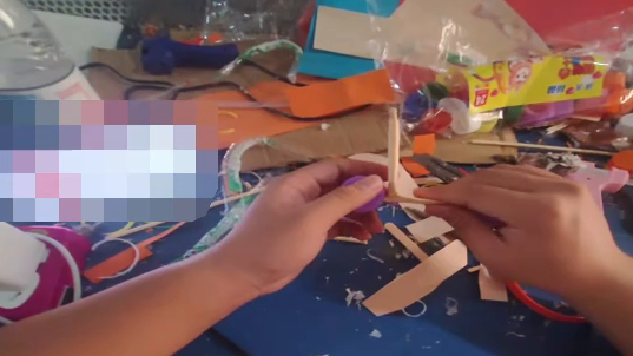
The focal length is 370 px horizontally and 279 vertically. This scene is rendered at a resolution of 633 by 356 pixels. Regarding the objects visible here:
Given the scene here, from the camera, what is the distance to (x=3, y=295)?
10.46 inches

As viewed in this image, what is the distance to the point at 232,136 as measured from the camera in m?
0.426

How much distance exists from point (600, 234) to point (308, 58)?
15.24 inches

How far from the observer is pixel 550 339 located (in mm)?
245

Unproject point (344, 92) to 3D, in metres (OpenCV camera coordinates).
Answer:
(0.032, -0.108, 0.433)

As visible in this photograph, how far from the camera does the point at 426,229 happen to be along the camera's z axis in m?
0.333

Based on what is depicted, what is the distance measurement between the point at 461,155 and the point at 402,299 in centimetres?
22.5

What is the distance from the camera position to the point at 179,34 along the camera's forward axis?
0.591 metres

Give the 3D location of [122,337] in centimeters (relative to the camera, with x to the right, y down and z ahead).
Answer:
(-11.5, 12.2, 20.4)

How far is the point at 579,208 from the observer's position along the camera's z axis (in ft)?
0.655

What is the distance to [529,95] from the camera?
0.418 m

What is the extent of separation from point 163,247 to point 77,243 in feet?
0.210

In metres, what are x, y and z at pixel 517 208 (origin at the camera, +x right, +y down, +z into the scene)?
(0.115, 0.022, 0.207)

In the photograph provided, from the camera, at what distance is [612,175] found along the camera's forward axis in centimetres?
35.2

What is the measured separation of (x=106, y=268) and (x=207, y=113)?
212 millimetres

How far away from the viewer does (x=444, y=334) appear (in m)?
0.253

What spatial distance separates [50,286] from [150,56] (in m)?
0.359
